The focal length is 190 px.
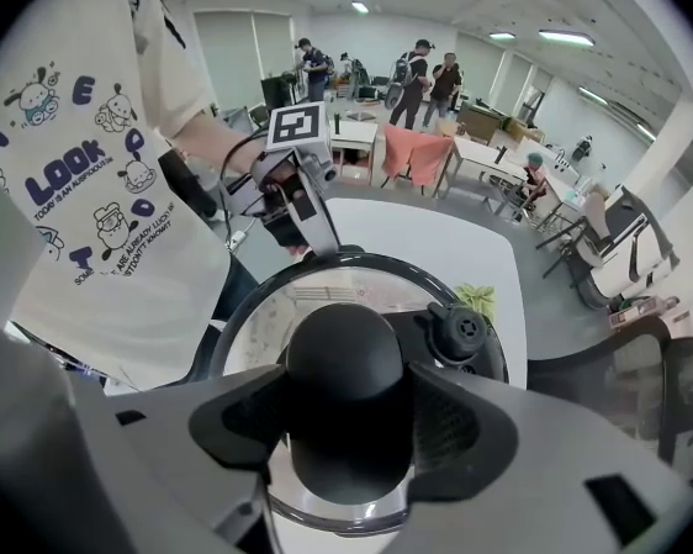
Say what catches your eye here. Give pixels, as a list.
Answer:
- lid (275, 323)

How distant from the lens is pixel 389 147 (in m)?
1.648

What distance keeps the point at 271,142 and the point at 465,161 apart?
1830mm

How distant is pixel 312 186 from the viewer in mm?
180

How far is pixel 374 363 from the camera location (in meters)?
0.089

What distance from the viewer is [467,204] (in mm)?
1706

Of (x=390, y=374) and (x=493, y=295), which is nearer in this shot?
(x=390, y=374)

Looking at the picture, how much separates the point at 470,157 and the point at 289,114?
184.0 centimetres

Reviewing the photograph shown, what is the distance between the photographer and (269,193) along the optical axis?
18.7 cm

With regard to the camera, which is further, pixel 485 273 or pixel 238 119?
pixel 238 119

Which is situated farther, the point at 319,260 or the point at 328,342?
the point at 319,260

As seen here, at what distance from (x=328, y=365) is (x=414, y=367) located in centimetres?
4.7

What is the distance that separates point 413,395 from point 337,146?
1.730m

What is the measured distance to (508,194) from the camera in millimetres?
1449

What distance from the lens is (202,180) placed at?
1756 millimetres

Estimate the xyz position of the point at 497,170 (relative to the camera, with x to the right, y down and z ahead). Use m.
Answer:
(1.343, -0.945, 1.247)

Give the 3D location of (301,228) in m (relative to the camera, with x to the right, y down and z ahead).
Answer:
(-0.046, -0.049, 0.184)

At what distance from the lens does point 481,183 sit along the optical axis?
1649 mm
